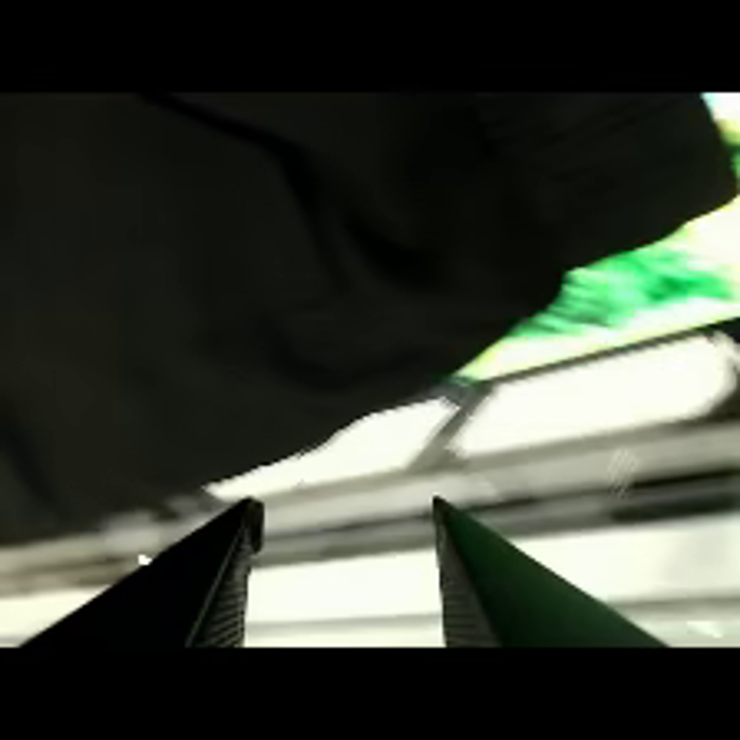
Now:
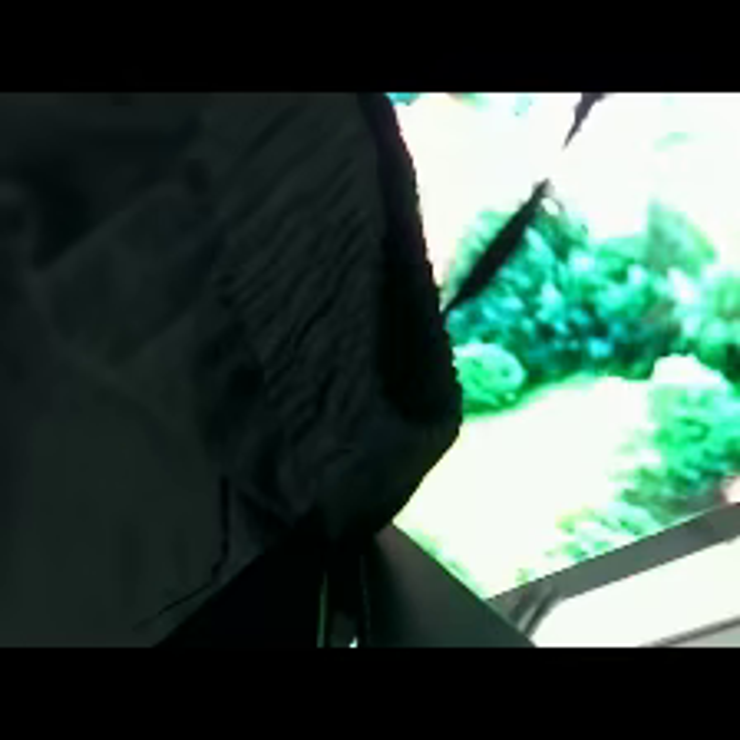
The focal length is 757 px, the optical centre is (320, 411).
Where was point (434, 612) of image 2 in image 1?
on the gripper
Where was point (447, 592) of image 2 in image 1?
on the gripper
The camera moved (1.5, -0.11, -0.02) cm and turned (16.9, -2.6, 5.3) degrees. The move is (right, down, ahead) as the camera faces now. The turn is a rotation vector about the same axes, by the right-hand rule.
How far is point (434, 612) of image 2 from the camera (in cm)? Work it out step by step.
Match in image 1: it moves with the camera, so can't triangulate
Estimated depth ≈ 13.3 cm
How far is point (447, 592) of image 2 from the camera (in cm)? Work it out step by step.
Match in image 1: it moves with the camera, so can't triangulate
Estimated depth ≈ 14.2 cm
